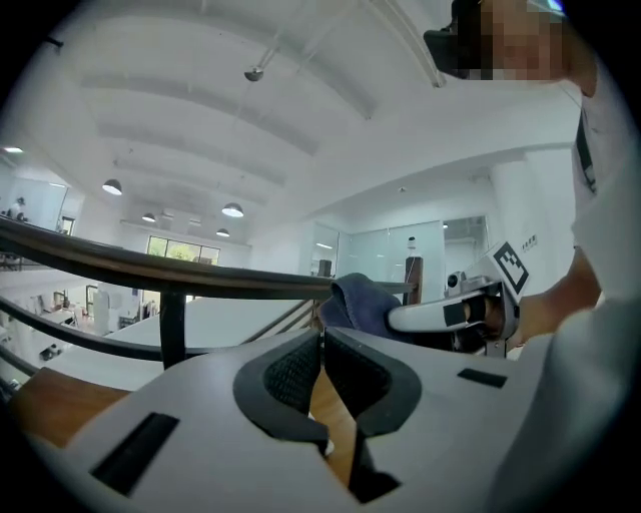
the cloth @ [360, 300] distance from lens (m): 0.15
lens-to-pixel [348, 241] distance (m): 5.46
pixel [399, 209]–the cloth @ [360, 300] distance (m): 4.68
